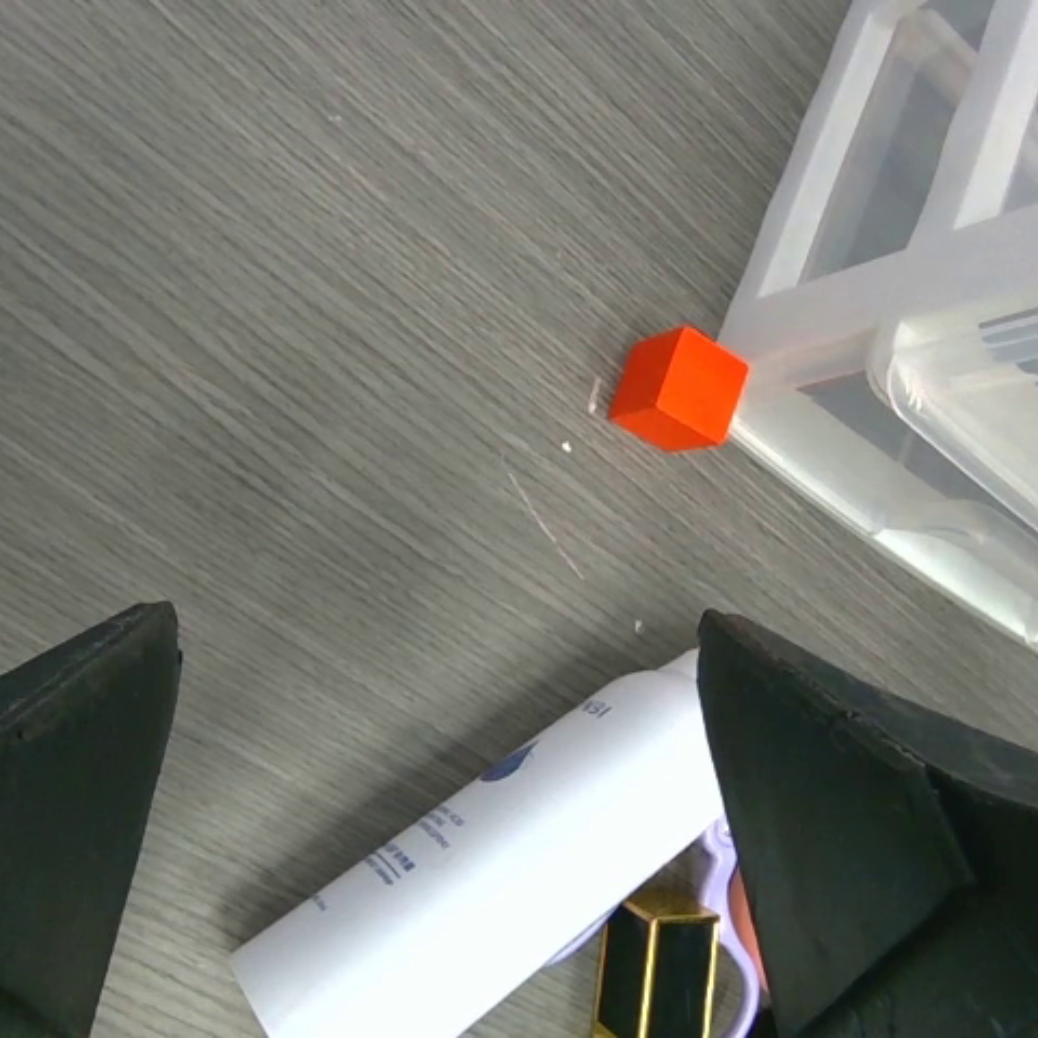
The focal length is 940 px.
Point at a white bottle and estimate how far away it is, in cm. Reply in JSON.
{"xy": [409, 946], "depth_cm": 19.7}
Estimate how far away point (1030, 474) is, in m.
0.222
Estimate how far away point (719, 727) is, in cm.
13.7
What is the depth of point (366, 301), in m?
0.237
